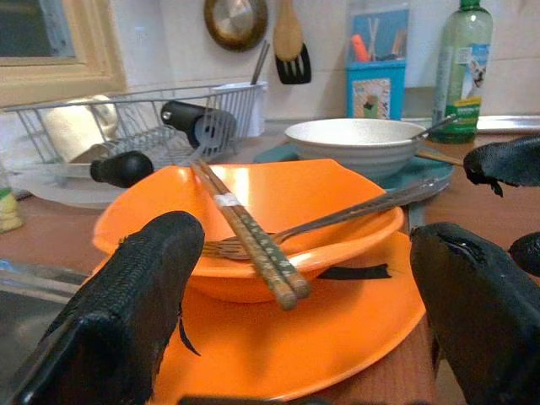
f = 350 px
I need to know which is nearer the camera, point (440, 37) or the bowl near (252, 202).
bowl near (252, 202)
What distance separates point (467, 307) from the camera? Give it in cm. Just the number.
7.3
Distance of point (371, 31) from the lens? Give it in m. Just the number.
0.635
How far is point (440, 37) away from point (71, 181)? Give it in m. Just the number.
0.665
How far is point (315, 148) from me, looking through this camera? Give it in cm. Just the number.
35.4
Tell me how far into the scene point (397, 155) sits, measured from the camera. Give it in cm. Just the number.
34.9
